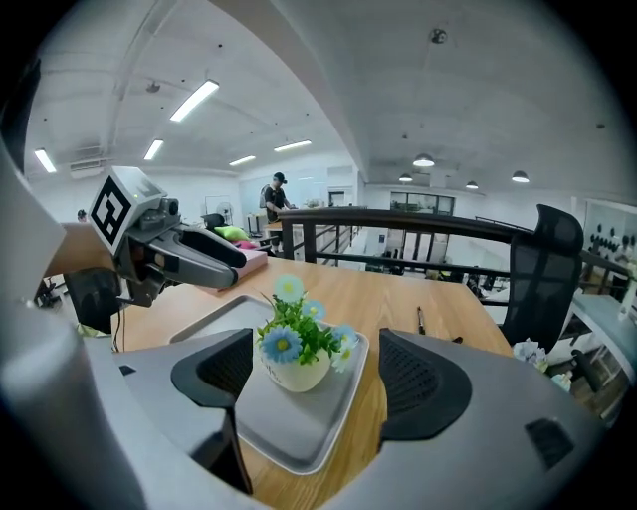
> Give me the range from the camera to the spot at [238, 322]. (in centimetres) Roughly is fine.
The depth is 36 cm.
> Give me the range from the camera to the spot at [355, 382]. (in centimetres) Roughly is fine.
The depth is 21 cm.
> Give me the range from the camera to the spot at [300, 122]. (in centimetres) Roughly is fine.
The depth is 351 cm.
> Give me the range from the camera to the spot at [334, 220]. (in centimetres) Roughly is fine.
The depth is 71 cm.
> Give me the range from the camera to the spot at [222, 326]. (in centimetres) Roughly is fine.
The depth is 34 cm.
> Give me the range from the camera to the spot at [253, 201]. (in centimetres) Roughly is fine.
The depth is 591 cm.
